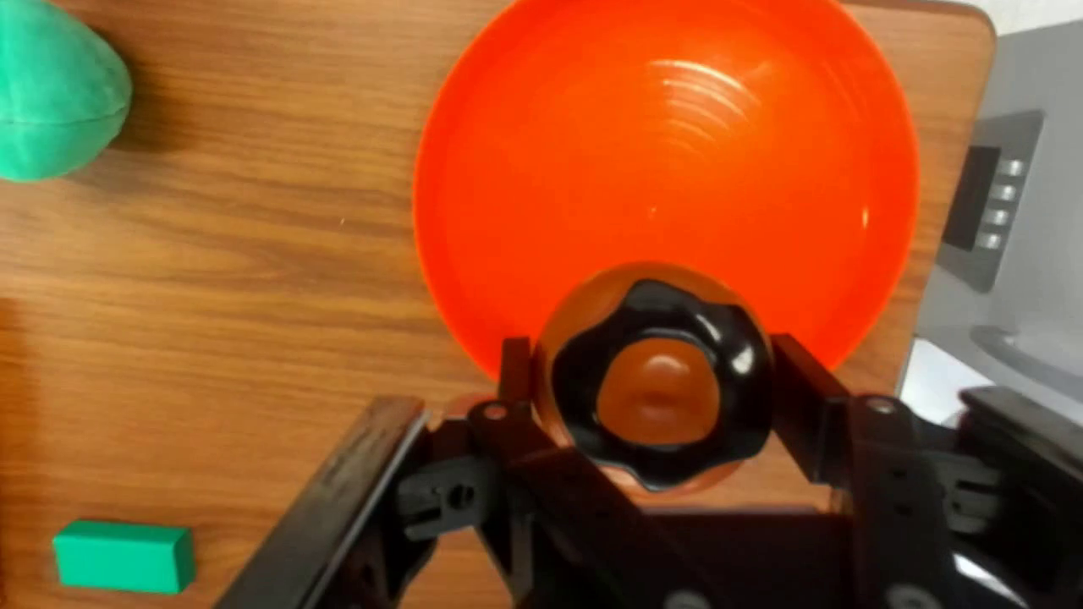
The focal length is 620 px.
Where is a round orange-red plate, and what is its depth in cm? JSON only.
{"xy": [678, 132], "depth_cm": 23.5}
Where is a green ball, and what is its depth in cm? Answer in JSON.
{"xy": [65, 81], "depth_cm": 20.6}
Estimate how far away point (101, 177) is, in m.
0.258
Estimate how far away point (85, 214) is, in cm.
26.3
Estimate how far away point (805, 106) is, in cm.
22.9
